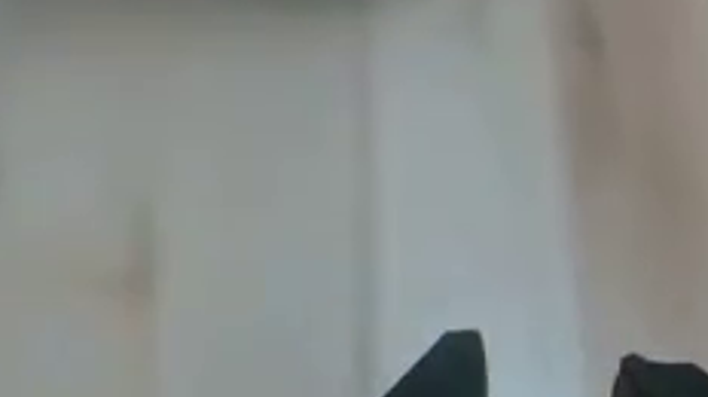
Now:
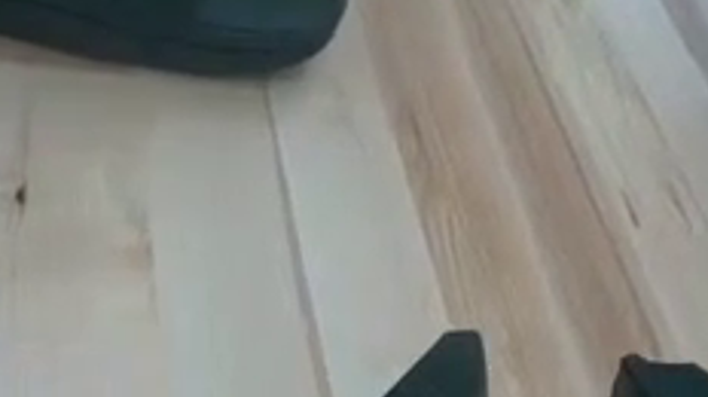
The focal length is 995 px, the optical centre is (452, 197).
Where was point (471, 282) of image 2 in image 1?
[636, 299]
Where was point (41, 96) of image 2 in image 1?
[29, 24]
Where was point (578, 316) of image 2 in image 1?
out of view
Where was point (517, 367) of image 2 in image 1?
out of view
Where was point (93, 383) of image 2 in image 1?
out of view
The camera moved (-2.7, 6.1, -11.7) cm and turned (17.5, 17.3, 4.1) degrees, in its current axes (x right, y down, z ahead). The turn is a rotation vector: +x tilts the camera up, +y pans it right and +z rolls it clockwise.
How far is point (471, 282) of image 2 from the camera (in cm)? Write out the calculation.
Same point in image 1: (636, 299)
Lens distortion: small
Without the rotation = (636, 299) rotated by (-17.5, -17.3, -4.1) degrees = (352, 622)
Parallax in y = 622 - 282 = 340 px
Pixels from centre = 622 - 197 = 425 px
Depth = (focal length * move down - pixels from centre * move ahead) / parallax = (995 * 6.1 - 425 * (-11.7)) / 340 = (6069.5 - (-4972.5)) / 340 = 11042 / 340 = 32.5 cm
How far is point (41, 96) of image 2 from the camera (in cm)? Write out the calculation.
Same point in image 1: (29, 24)
Lens distortion: small
Without the rotation = (29, 24) rotated by (-17.5, -17.3, -4.1) degrees = (-395, 378)
Parallax in x = -395 - 41 = -436 px
Pixels from centre = -395 - 452 = -847 px
Depth = (focal length * move right - pixels from centre * move ahead) / parallax = (995 * (-2.7) - (-847) * (-11.7)) / (-436) = (-2686.5 - 9909.9) / (-436) = -12596.4 / (-436) = 28.9 cm
